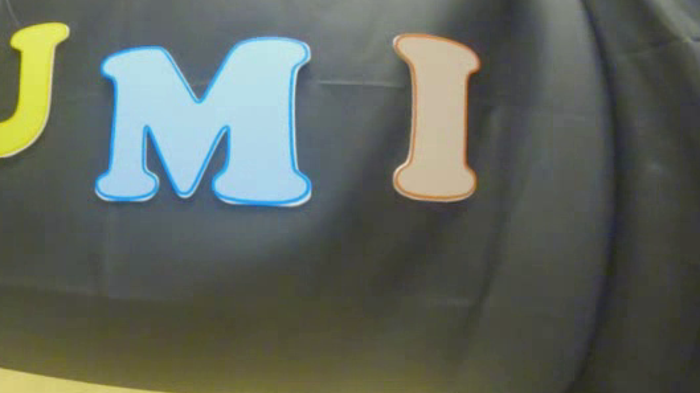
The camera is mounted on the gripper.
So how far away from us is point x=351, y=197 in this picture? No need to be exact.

Close to 64 cm.

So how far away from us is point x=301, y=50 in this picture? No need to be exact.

Close to 65 cm.

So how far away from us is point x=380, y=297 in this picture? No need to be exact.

Close to 65 cm.

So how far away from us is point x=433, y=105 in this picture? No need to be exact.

Close to 66 cm.

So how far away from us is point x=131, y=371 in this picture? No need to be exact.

Close to 59 cm.

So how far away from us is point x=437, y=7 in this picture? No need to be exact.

Close to 70 cm.

